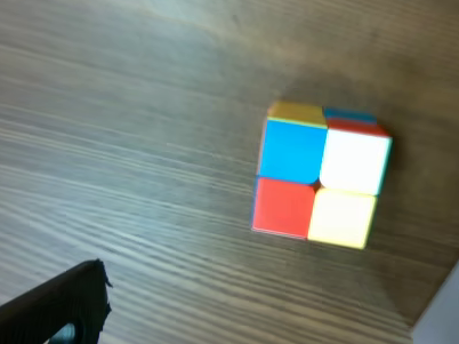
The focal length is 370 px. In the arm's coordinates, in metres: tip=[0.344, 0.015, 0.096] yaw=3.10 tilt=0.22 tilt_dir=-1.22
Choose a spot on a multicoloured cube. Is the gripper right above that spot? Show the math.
Multicoloured cube: pixel (324, 148)
Spot straight below the gripper: (296, 194)
Offset right in the image: about 0.011 m
Offset up in the image: about 0.020 m
Image right, in the arm's axes = (cos(yaw), sin(yaw)) = (cos(3.10), sin(3.10)) = (-0.999, 0.042)
Image up, in the arm's axes = (-sin(yaw), cos(yaw)) = (-0.042, -0.999)
Move = offset right * image right + offset up * image up = 0.011 * (-0.999, 0.042) + 0.020 * (-0.042, -0.999) = (-0.012, -0.020) m
Goal = tip + move = (0.344, 0.015) + (-0.012, -0.020) = (0.332, -0.005) m
Distance to move = sqrt((-0.012)^2 + (-0.020)^2) = 0.023 m
Lined up (within 0.02 m)? 0.023 >= 0.02, so no
